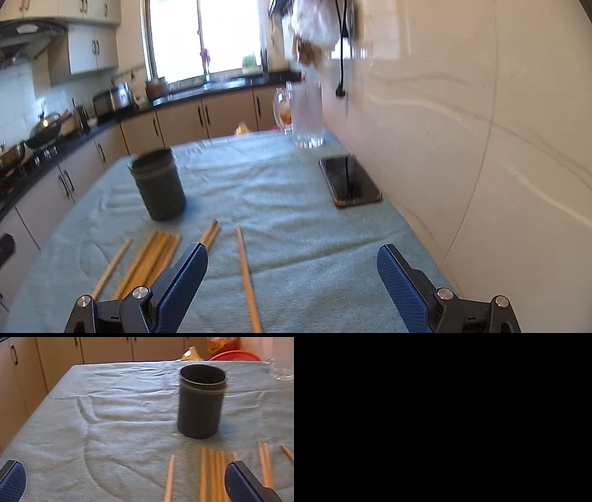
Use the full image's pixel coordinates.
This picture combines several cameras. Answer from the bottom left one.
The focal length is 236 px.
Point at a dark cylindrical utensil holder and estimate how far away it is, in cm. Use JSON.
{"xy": [200, 406], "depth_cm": 33.9}
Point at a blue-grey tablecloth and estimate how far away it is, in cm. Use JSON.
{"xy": [90, 468], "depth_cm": 32.6}
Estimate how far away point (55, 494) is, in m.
0.282
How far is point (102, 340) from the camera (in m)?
1.626
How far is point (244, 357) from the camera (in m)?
1.005
